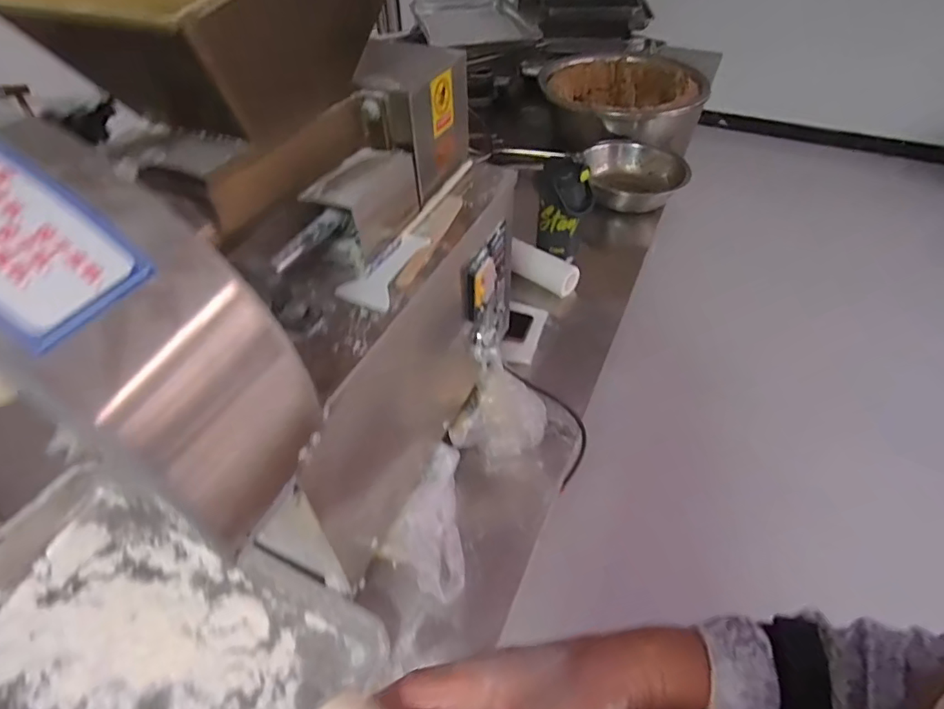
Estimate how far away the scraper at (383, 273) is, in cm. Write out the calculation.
Opposite edges: (347, 302), (429, 238)
True size ≈ 11.5 cm
Size in pixels = sqrt((429 - 347)^2 + (302 - 238)^2) = 104 px
Focal length ≈ 530 px
Depth = focal length * true size / size in pixels = 530 * 11.5 / 104 = 58.6 cm
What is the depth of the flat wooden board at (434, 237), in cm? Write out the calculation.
Opposite edges: (452, 196), (395, 286)
True size ≈ 12.8 cm
Size in pixels = sqrt((452 - 395)^2 + (286 - 196)^2) = 107 px
Depth = focal length * true size / size in pixels = 530 * 12.8 / 107 = 63.4 cm
